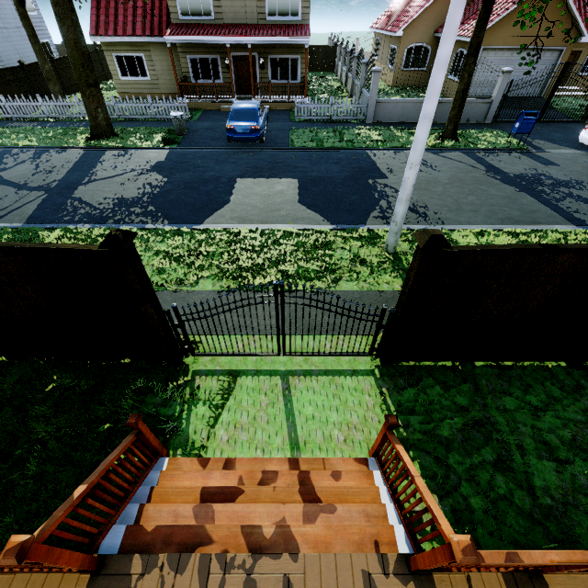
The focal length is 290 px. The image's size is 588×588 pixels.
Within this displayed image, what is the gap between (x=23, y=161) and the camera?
1252cm

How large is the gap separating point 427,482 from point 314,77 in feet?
105

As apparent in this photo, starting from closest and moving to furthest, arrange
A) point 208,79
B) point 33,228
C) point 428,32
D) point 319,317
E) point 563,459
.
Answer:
1. point 563,459
2. point 319,317
3. point 33,228
4. point 208,79
5. point 428,32

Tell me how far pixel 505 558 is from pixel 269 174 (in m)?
11.9

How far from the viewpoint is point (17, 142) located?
1407cm

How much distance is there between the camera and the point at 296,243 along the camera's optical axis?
806 centimetres

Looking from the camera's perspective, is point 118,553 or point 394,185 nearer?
point 118,553

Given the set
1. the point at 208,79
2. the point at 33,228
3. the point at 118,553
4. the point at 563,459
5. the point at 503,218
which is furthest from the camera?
the point at 208,79

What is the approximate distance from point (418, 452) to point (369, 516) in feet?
4.54

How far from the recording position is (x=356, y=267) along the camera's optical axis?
7254 mm

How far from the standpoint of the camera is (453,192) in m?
10.5

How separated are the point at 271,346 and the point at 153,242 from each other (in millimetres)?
4986

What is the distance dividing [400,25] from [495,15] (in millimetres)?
7109

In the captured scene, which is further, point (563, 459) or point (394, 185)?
point (394, 185)

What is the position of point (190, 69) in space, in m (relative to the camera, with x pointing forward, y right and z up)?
(18.64, -6.55, 14.24)

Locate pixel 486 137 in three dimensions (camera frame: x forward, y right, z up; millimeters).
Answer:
(14648, 9590, 7805)

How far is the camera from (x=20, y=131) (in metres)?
15.2

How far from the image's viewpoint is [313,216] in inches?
365

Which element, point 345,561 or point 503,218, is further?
point 503,218

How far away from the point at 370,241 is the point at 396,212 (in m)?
1.36

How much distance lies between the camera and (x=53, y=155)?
42.7 feet

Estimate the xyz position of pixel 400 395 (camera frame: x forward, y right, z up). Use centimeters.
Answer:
(473, 171, -163)

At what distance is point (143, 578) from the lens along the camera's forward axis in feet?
8.53
